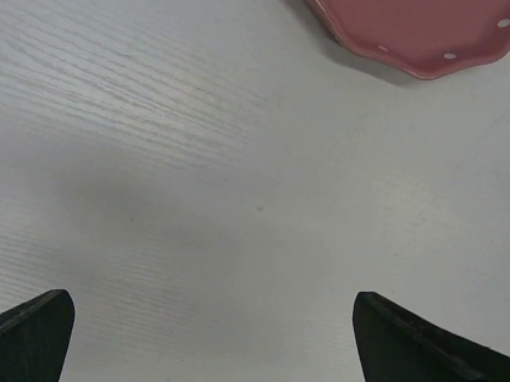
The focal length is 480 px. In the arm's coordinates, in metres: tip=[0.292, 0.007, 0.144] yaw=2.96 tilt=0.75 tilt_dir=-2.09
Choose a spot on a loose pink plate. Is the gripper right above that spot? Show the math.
Loose pink plate: at (427, 5)
Going straight down, the gripper lands at: (154, 235)
Gap right in the picture ≈ 0.157 m
Gap up in the picture ≈ 0.131 m
Picture right, in the arm's axes = (cos(yaw), sin(yaw)) = (cos(2.96), sin(2.96)) = (-0.984, 0.181)
Picture up, in the arm's axes = (-sin(yaw), cos(yaw)) = (-0.181, -0.984)
Move = gap right * picture right + gap up * picture up = 0.157 * (-0.984, 0.181) + 0.131 * (-0.181, -0.984) = (-0.178, -0.100) m
Goal = tip + move = (0.292, 0.007) + (-0.178, -0.100) = (0.114, -0.093) m
Distance to move = sqrt((-0.178)^2 + (-0.100)^2) = 0.204 m
Lined up (within 0.02 m)? 0.204 >= 0.02, so no
